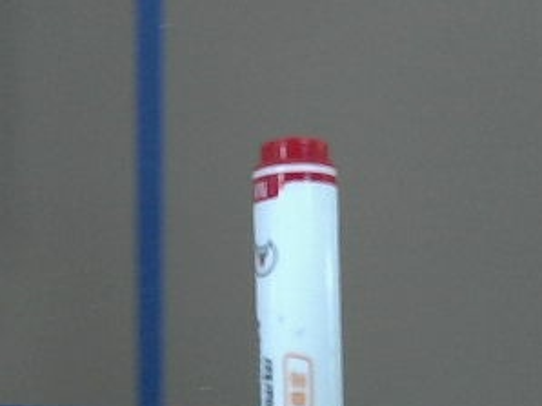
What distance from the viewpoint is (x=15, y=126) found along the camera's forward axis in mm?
319

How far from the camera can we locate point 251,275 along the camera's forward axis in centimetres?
32.9

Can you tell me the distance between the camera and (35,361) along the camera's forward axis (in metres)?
0.316

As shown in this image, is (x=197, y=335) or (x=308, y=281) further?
(x=197, y=335)

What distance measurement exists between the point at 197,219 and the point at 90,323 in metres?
0.057

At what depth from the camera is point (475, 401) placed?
32.8 cm

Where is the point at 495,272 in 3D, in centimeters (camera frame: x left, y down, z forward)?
(-8.6, 2.7, 32.3)

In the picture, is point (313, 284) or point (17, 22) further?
point (17, 22)

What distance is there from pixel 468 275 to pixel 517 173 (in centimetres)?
4.3

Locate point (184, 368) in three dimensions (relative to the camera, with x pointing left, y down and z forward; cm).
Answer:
(3.3, 6.3, 31.8)

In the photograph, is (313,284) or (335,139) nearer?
(313,284)

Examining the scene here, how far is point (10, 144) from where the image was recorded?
1.045ft

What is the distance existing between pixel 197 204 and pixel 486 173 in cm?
11.0

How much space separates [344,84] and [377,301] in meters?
0.084

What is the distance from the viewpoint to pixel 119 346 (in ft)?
1.041

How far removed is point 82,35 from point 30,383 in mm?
133

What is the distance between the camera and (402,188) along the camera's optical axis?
0.324m

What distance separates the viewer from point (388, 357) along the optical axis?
324mm

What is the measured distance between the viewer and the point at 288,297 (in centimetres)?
14.0

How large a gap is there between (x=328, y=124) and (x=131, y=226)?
0.278ft

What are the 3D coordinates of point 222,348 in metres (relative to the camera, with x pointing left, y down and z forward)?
(0.018, 0.055, 0.318)
